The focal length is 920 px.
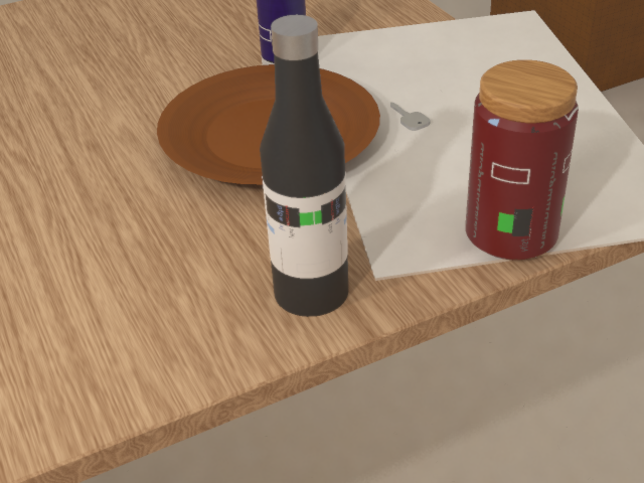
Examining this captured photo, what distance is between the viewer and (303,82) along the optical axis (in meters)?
0.60

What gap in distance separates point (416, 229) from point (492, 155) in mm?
119

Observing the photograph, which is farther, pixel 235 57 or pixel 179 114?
pixel 235 57

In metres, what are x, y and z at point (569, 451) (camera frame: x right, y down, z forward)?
(0.383, 0.325, 1.433)

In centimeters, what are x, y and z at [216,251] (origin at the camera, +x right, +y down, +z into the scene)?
(-8.9, 0.8, 78.3)

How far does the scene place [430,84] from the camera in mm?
978

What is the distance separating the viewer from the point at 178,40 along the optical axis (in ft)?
3.55

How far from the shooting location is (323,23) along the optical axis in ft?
3.62

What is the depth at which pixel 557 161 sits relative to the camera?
69.3 centimetres

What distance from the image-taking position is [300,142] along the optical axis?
62.3cm

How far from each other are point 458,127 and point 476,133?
0.687ft

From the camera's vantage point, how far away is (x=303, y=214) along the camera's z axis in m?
0.65

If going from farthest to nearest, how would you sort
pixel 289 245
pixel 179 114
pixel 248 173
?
pixel 179 114 → pixel 248 173 → pixel 289 245

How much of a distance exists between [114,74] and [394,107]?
1.052 feet

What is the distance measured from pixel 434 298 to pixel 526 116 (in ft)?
0.53

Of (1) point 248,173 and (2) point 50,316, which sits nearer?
(2) point 50,316

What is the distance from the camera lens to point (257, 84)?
969mm

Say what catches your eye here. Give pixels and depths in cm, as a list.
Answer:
- key (412, 119): 91.9 cm
- bottle (304, 178): 63.3 cm
- jar (520, 158): 68.4 cm
